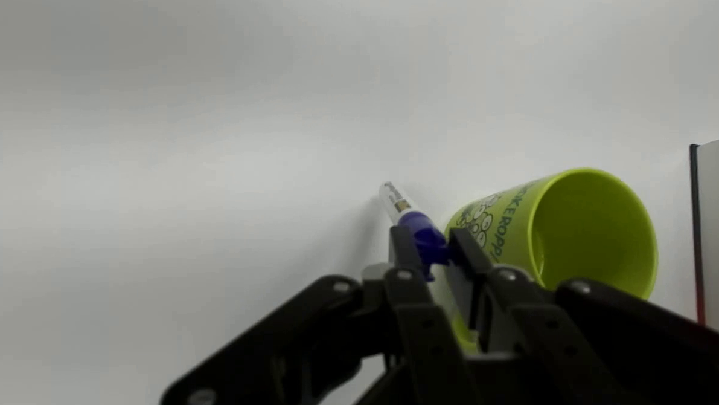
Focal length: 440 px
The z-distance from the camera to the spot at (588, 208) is 28 centimetres.
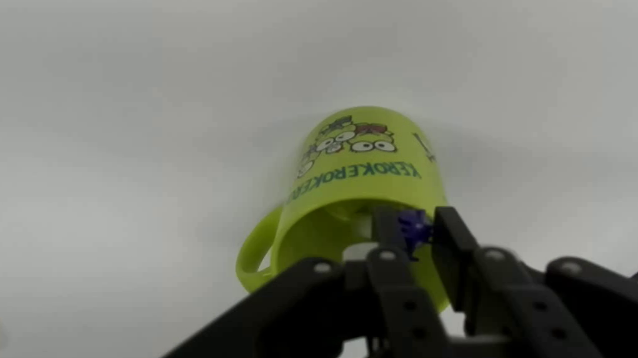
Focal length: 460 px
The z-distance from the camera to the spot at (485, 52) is 24 centimetres.
